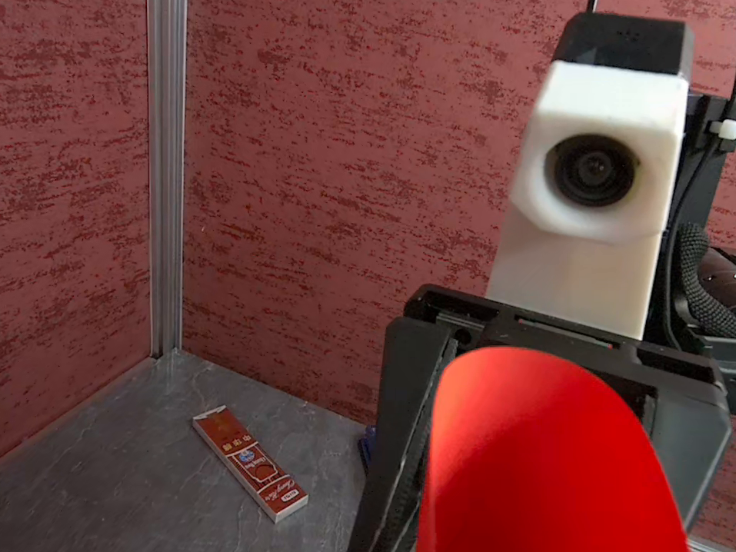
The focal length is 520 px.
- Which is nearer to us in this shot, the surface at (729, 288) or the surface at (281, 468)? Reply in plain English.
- The closer one is the surface at (729, 288).
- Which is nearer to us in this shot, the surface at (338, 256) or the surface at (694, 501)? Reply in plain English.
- The closer one is the surface at (694, 501).
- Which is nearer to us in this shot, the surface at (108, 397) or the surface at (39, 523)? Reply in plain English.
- The closer one is the surface at (39, 523).
